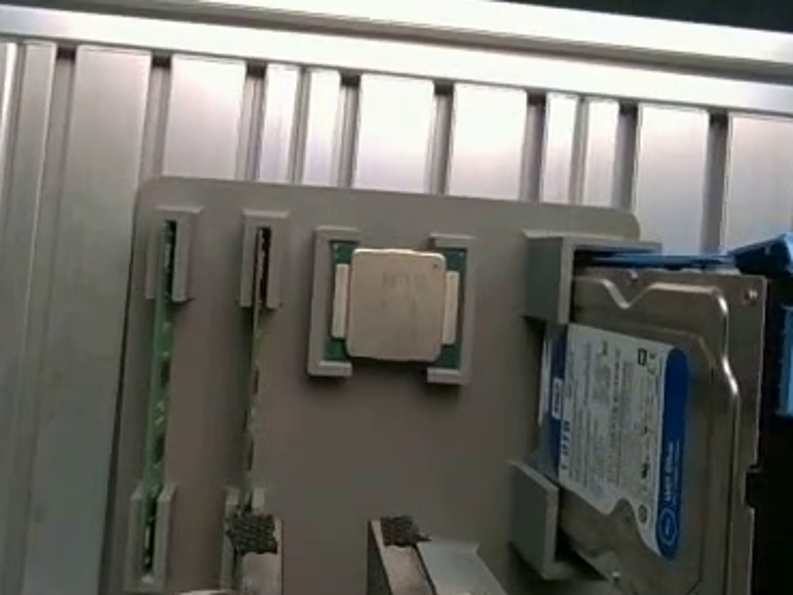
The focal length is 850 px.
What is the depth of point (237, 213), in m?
0.35
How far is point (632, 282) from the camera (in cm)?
26.8
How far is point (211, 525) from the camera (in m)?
0.34
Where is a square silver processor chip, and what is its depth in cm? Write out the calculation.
Pixel: (398, 288)
Endpoints: (393, 358), (399, 249)
Apparent span = sqrt((399 - 393)^2 + (358 - 249)^2) = 109 px
Physical span: about 4.3 cm
Depth = focal length * physical span / apparent span = 850 * 4.3 / 109 = 33.5 cm
